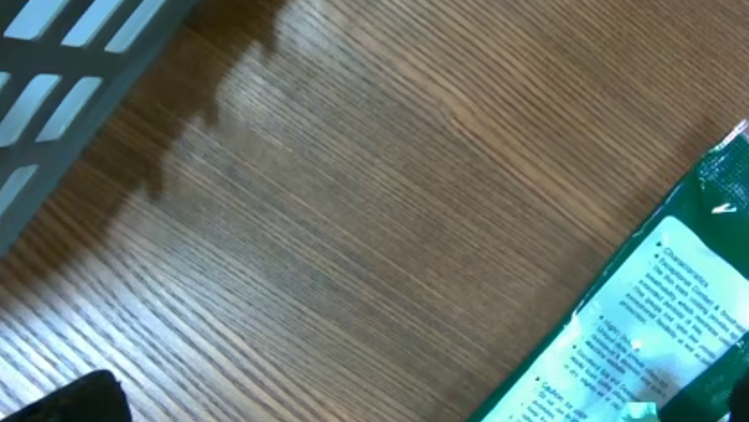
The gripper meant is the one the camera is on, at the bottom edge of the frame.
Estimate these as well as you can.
1. how far ahead along the gripper direction is the green packet @ (x=748, y=282)
11.4 cm
2. How far across, left or right, is the green packet @ (x=748, y=282) from the jaws?
right 12.0 cm
